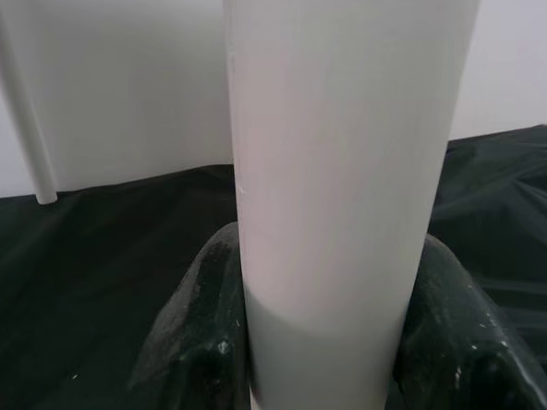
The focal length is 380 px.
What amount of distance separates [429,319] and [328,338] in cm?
1.7

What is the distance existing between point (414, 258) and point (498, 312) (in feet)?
0.051

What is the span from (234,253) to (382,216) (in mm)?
29

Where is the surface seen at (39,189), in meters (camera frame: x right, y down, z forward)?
(-0.356, -0.023, 0.572)

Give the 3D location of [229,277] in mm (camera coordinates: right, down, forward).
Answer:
(-8, 13, 66)

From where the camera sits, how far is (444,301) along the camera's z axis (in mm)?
61

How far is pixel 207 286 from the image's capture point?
0.210ft

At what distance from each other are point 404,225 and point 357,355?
25 mm

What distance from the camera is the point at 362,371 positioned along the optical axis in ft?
0.220

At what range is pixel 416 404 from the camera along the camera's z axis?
0.210 feet

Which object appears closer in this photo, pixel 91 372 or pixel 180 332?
pixel 180 332

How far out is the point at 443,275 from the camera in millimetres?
65

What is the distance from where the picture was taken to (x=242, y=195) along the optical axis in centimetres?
6.2

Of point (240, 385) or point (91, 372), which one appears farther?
point (91, 372)

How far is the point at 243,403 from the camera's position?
65mm

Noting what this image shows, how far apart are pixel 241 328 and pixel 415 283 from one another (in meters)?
0.032

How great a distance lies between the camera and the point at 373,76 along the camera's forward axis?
0.052 m

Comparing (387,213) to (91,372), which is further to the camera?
(91,372)

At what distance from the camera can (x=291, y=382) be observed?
68 mm

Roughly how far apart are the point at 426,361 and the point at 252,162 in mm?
43

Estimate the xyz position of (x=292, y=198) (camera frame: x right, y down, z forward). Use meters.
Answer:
(0.003, -0.001, 0.056)
